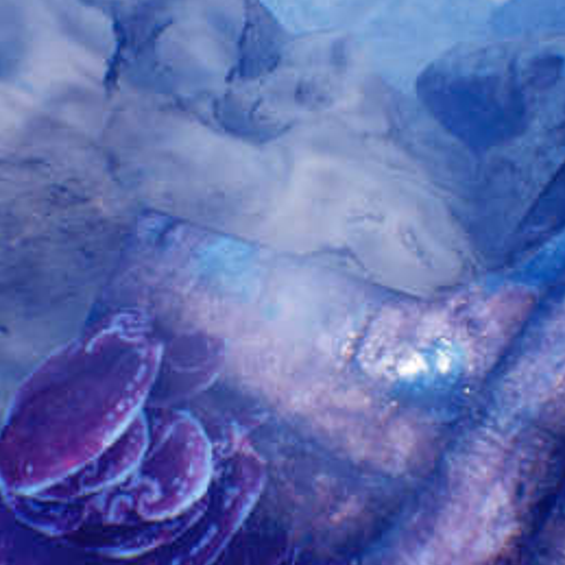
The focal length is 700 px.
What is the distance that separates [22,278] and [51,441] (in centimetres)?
242

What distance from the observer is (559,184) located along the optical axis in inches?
158

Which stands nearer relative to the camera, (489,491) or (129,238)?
(489,491)

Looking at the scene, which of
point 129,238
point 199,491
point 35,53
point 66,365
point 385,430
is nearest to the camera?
point 199,491

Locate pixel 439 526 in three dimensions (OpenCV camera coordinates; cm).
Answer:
(79, 122, 359)

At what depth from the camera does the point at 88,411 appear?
347 centimetres

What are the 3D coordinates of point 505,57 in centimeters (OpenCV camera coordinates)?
(211, -215, 655)

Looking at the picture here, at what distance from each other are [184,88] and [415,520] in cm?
391

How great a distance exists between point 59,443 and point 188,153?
269 centimetres

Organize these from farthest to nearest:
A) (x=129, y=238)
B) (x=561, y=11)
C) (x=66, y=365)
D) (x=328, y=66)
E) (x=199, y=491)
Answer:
1. (x=561, y=11)
2. (x=328, y=66)
3. (x=129, y=238)
4. (x=66, y=365)
5. (x=199, y=491)

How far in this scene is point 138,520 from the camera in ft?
11.8

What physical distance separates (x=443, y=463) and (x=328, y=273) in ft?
3.90

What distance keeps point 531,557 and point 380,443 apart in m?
0.91

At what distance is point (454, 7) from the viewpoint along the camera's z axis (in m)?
12.7

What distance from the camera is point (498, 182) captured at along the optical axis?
6.10 meters

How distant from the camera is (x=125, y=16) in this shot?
19.6 feet

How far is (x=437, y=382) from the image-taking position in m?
3.72

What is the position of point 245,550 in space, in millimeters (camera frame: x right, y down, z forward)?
(-200, 1421, 3798)

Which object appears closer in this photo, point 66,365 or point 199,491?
point 199,491

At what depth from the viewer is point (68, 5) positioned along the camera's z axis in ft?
18.2

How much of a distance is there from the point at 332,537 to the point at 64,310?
295 cm

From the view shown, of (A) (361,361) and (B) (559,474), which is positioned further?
(A) (361,361)

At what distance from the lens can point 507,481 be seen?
3519mm
